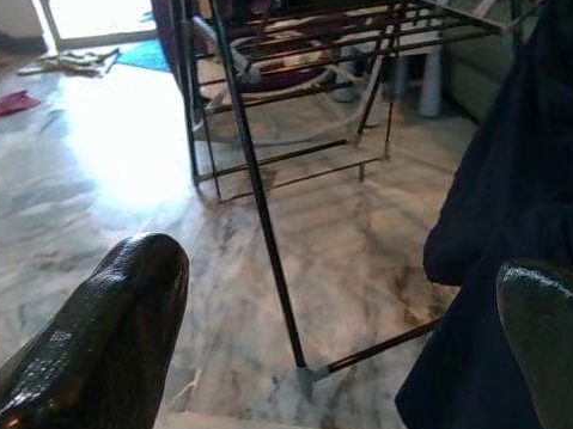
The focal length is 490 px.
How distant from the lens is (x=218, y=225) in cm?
132.8

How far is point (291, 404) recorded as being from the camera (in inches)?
34.53

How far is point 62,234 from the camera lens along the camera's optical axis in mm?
1328

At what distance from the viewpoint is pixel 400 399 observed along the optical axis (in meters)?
0.485

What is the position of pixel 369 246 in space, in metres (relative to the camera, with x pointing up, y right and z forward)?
(-0.083, 0.209, 1.224)

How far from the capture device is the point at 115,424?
0.067 metres

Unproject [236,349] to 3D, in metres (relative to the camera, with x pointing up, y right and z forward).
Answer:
(-0.275, -0.102, 0.984)

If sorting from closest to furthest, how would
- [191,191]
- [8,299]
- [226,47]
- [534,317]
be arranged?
[534,317] → [226,47] → [8,299] → [191,191]

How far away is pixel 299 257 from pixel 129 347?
113.6 centimetres

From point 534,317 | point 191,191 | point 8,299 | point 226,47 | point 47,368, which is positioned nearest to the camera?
point 47,368

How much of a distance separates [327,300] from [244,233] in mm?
325

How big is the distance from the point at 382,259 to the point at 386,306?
0.157 metres

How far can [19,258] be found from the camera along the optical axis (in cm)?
125.3

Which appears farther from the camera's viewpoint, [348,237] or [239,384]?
[348,237]

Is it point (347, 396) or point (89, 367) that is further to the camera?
point (347, 396)

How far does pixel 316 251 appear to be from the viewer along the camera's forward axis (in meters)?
1.220

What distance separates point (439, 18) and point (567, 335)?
1116 millimetres

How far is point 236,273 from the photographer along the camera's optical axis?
1168 mm

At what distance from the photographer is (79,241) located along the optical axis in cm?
129.9

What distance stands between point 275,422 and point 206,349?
22.0 cm

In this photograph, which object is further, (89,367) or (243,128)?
(243,128)

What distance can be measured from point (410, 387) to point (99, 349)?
0.462 meters

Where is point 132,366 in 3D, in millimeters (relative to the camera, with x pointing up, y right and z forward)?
(-23, -23, 72)
